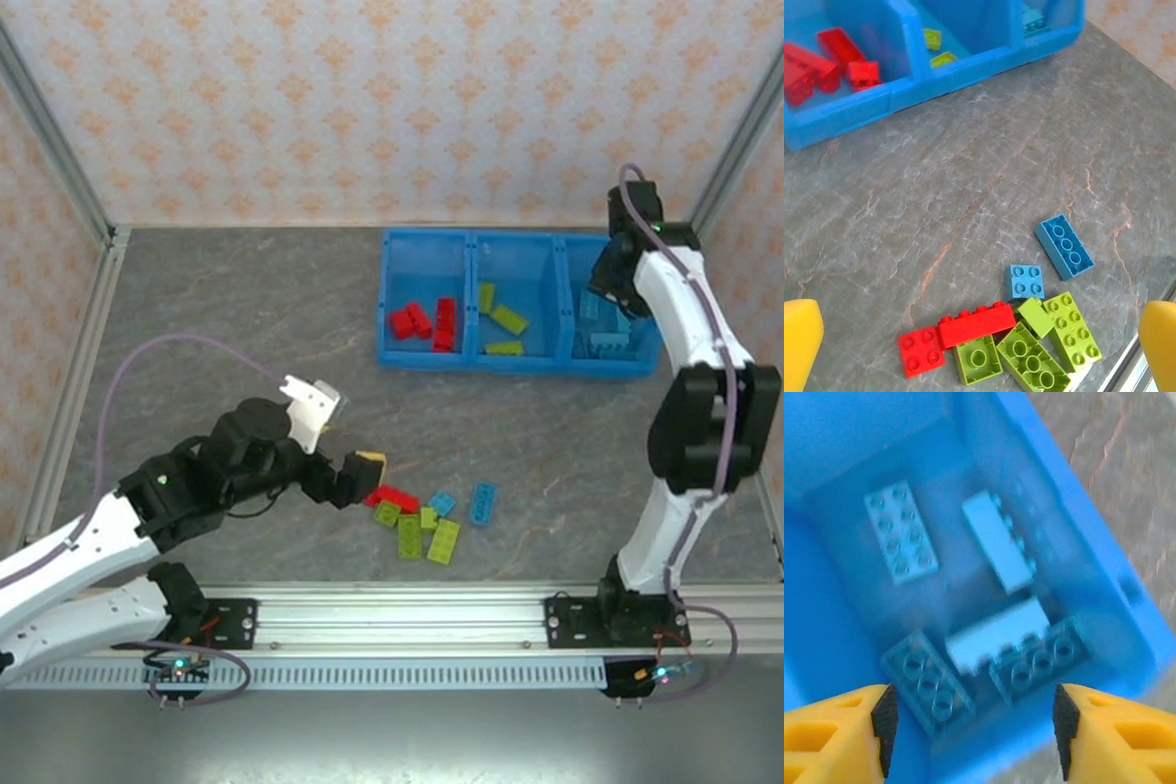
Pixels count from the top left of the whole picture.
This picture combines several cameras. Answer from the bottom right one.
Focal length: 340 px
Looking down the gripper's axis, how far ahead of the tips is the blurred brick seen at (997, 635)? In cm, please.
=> 10 cm
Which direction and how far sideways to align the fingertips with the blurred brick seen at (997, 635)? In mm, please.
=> right 14 mm
